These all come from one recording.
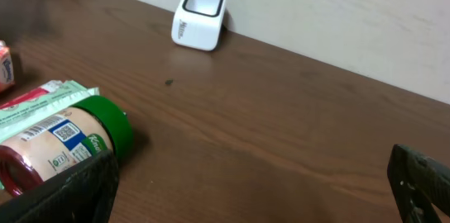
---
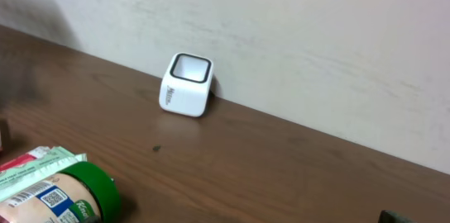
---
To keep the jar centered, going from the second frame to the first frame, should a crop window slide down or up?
up
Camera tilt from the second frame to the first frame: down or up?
down
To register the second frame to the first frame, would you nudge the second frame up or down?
up
